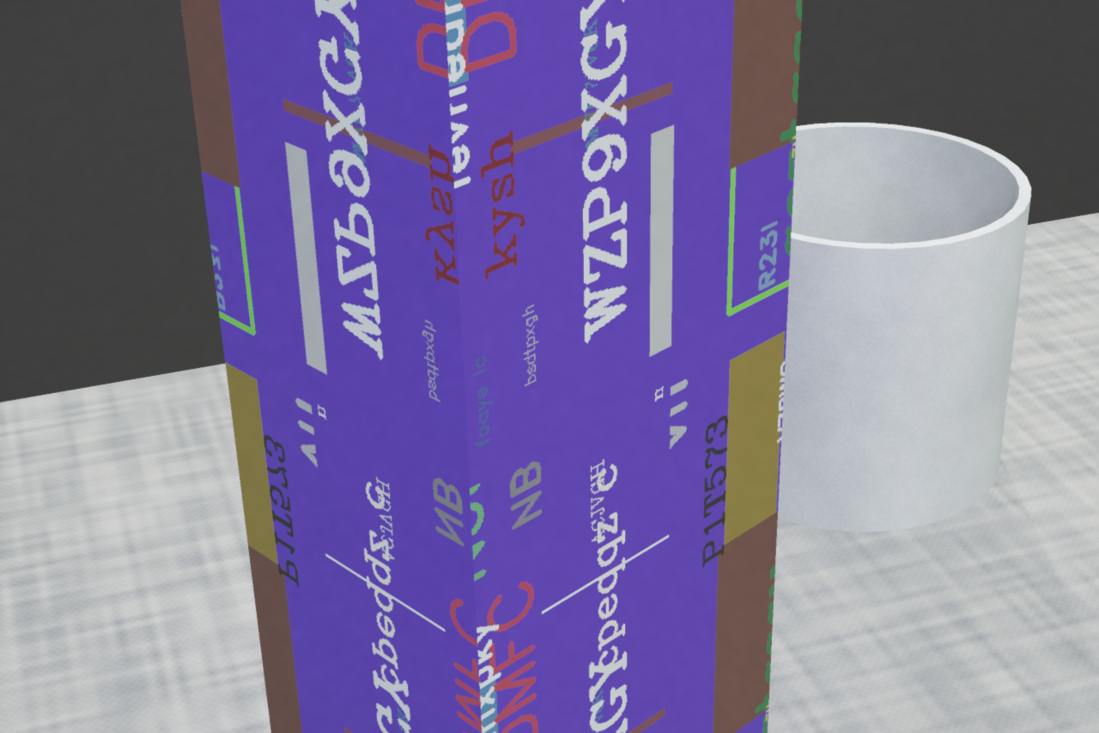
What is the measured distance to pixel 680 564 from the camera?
323 mm

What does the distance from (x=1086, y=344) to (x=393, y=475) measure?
349mm

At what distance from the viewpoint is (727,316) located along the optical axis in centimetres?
30.8

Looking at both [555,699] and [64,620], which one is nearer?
[555,699]

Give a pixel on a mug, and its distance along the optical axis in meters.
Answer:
[897,324], 0.454 meters

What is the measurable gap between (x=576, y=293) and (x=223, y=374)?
1.025ft

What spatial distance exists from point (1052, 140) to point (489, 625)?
256.0 cm

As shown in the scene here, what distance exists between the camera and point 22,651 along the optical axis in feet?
1.46

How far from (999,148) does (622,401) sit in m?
2.50

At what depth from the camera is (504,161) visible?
0.26 m

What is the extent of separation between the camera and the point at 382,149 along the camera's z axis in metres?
0.26

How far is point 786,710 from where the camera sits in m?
0.42

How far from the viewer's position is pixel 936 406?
0.47 metres

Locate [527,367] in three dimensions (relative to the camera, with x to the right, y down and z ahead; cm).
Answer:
(-0.3, 0.0, 27.5)

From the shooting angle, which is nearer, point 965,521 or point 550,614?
point 550,614

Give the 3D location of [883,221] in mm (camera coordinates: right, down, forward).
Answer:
(99, -43, 529)

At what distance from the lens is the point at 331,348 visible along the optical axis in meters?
0.29

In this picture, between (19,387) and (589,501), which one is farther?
(19,387)
